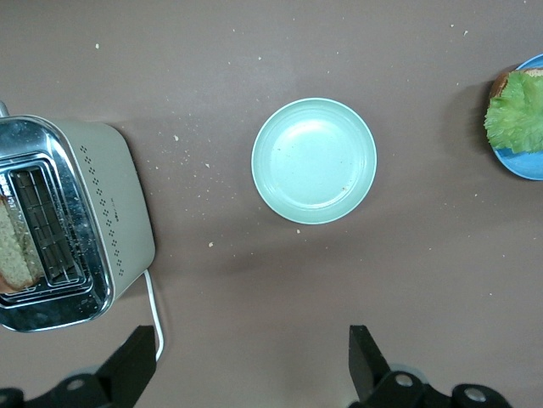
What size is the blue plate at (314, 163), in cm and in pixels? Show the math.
Real size ~ 19.8 cm
Opposite edges: (314, 99), (314, 223)
Apparent size = 223 - 99 = 124 px
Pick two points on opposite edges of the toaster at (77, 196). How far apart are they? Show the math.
Real size ~ 24.7 cm
Opposite edges: (77, 121), (77, 323)
Apparent size = 323 - 121 = 202 px
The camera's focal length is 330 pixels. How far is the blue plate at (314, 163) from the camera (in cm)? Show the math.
Distance from the camera = focal length * real size / apparent size = 330 * 19.8 / 124 = 52.7 cm
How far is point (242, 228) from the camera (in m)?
0.561
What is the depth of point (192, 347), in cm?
60.3
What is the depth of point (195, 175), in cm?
54.1
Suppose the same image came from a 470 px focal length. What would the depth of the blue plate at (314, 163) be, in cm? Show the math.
Distance from the camera = focal length * real size / apparent size = 470 * 19.8 / 124 = 75.0 cm
